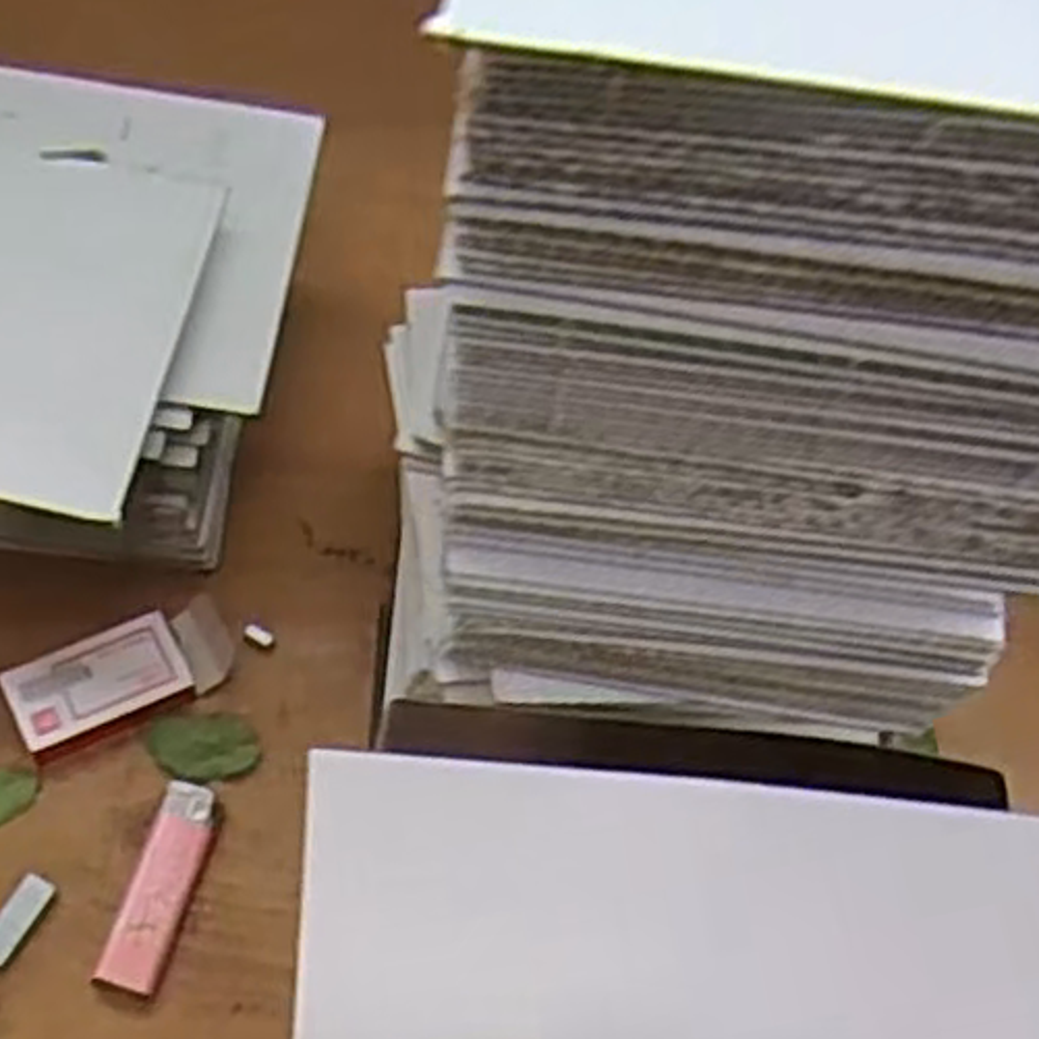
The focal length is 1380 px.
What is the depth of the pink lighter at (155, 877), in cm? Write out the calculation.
Edges: (202, 785), (122, 993)
Actual span ≈ 8.3 cm
Span in pixels = √((202 - 122)² + (993 - 785)²) = 223 px
Depth = focal length · actual span / span in pixels = 1380 · 8.3 / 223 = 51.4 cm
